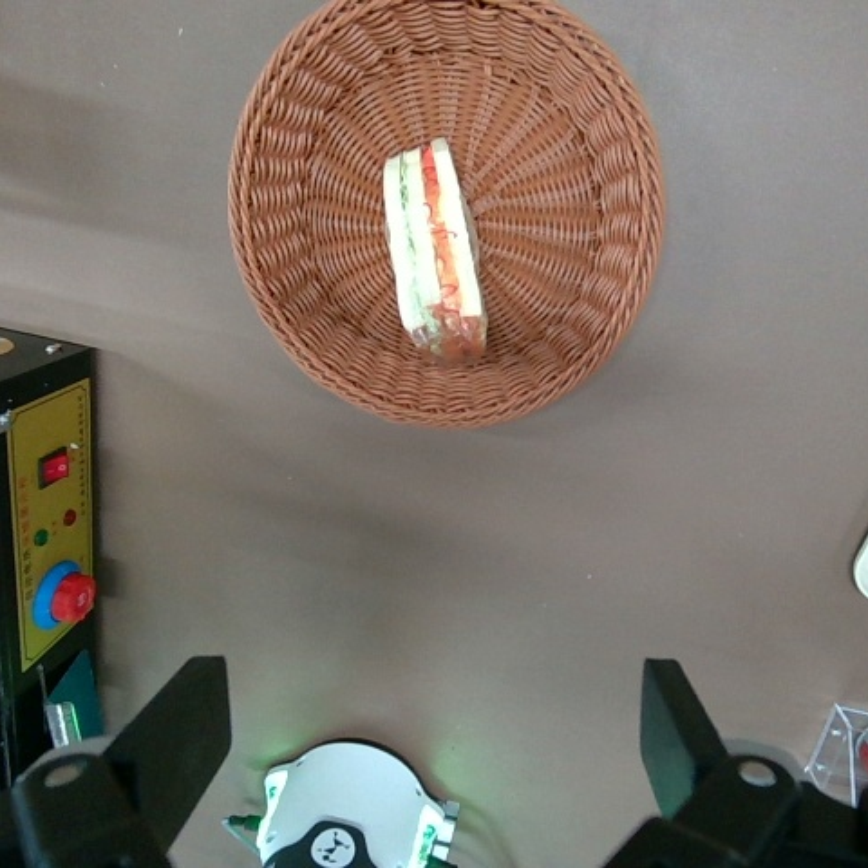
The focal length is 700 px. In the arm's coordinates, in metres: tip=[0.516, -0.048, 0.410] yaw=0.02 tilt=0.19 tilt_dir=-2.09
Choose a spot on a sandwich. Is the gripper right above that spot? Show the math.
Sandwich: pixel (436, 254)
Going straight down, the gripper lands at: (524, 345)
Gap right in the image ≈ -0.051 m
Gap up in the image ≈ 0.073 m
Image right, in the arm's axes = (cos(yaw), sin(yaw)) = (cos(0.02), sin(0.02)) = (1.000, 0.020)
Image up, in the arm's axes = (-sin(yaw), cos(yaw)) = (-0.020, 1.000)
Move = gap right * image right + gap up * image up = -0.051 * (1.000, 0.020) + 0.073 * (-0.020, 1.000) = (-0.052, 0.072) m
Target = tip + move = (0.516, -0.048) + (-0.052, 0.072) = (0.464, 0.024) m
Length of the move = sqrt((-0.052)^2 + 0.072^2) = 0.089 m
Lined up (within 0.02 m)? 0.089 >= 0.02, so no
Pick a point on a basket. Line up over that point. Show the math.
Basket: pixel (588, 217)
Going straight down, the gripper lands at: (524, 345)
Gap right in the image ≈ 0.045 m
Gap up in the image ≈ 0.093 m
Image right, in the arm's axes = (cos(yaw), sin(yaw)) = (cos(0.02), sin(0.02)) = (1.000, 0.020)
Image up, in the arm's axes = (-sin(yaw), cos(yaw)) = (-0.020, 1.000)
Move = gap right * image right + gap up * image up = 0.045 * (1.000, 0.020) + 0.093 * (-0.020, 1.000) = (0.043, 0.094) m
Target = tip + move = (0.516, -0.048) + (0.043, 0.094) = (0.559, 0.046) m
Length of the move = sqrt(0.043^2 + 0.094^2) = 0.103 m
Lined up before moving (within 0.02 m)? 0.103 >= 0.02, so no
